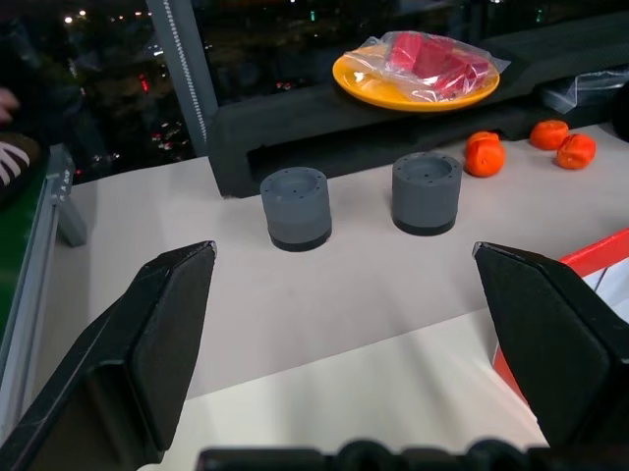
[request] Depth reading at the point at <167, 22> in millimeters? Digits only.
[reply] 724
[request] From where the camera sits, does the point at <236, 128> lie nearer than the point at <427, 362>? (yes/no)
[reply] no
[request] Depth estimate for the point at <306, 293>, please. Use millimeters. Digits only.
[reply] 335
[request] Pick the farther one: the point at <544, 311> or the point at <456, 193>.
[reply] point at <456, 193>
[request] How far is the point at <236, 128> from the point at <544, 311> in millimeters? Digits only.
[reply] 403
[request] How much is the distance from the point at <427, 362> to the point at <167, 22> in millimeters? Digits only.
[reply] 761
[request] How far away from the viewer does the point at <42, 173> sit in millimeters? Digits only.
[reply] 416
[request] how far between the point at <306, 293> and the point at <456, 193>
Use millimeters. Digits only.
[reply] 167
